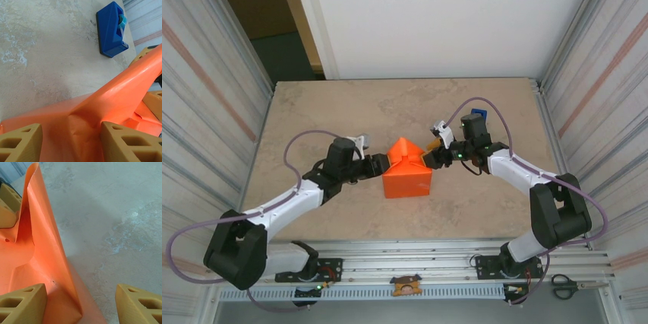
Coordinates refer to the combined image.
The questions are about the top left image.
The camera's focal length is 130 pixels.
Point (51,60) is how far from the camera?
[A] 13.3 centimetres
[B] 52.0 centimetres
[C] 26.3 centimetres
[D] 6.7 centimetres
C
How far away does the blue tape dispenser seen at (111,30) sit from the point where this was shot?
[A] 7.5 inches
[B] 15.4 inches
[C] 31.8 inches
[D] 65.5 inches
B
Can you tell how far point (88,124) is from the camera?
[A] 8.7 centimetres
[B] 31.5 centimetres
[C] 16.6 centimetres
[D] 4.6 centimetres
A
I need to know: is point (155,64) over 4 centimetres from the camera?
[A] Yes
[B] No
A
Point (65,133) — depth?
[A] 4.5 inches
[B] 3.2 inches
B
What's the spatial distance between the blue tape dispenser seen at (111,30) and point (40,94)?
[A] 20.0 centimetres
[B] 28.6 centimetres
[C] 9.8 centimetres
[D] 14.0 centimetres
B
